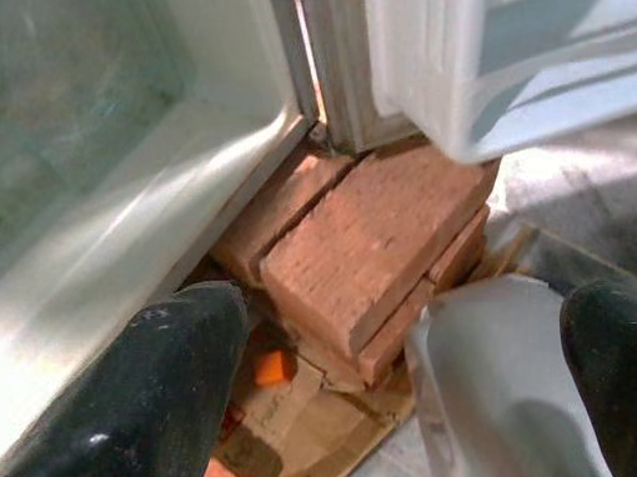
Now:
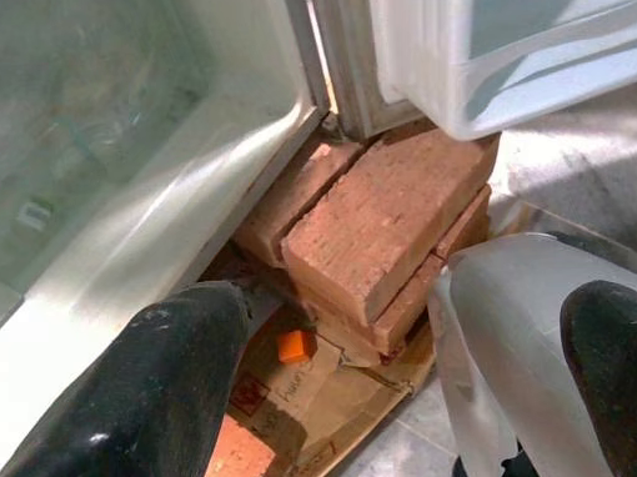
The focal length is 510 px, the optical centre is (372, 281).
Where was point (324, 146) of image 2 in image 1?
[310, 158]
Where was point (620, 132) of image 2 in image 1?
[622, 150]
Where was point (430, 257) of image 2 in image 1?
[422, 282]
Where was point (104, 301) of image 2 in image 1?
[54, 329]
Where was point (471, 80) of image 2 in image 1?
[477, 100]
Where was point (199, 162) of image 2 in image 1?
[170, 173]
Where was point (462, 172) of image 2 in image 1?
[461, 193]
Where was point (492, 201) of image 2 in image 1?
[490, 220]
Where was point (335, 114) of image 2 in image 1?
[324, 124]
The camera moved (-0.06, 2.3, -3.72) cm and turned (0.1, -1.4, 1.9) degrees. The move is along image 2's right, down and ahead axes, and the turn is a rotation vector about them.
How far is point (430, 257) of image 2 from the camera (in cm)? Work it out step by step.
Same point in image 1: (422, 282)
Lens distortion: small
Corrected for the turn = (422, 282) rotated by (-0.1, 1.4, -1.9) degrees = (435, 281)
Disparity in y = 281 - 257 = 24 px
Pixels from centre = 281 - 281 = 0 px
Depth = (focal length * move down - pixels from centre * move ahead) / disparity = (510 * 2.3 - 0 * (-3.72)) / 24 = (1173 - 0) / 24 = 1173 / 24 = 48.9 cm
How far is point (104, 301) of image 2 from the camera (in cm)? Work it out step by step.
Same point in image 1: (54, 329)
Lens distortion: small
Corrected for the turn = (54, 329) rotated by (-0.1, 1.4, -1.9) degrees = (73, 339)
Disparity in y = 339 - 301 = 38 px
Pixels from centre = 339 - 281 = 58 px
Depth = (focal length * move down - pixels from centre * move ahead) / disparity = (510 * 2.3 - 58 * (-3.72)) / 38 = (1173 - (-215.76)) / 38 = 1388.76 / 38 = 36.5 cm
